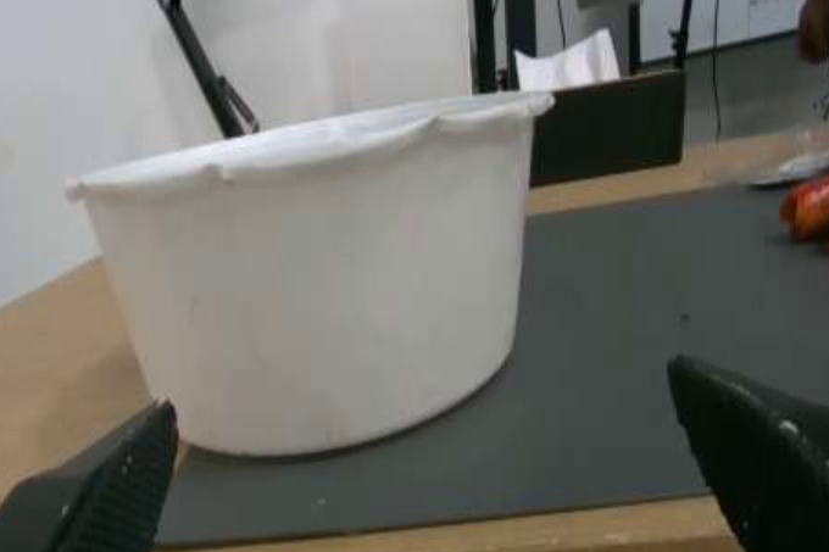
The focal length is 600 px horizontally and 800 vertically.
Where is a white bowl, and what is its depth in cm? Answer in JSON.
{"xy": [315, 277], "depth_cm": 21.7}
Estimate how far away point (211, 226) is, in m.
0.211
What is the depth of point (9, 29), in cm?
82.7
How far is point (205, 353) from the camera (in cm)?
23.4
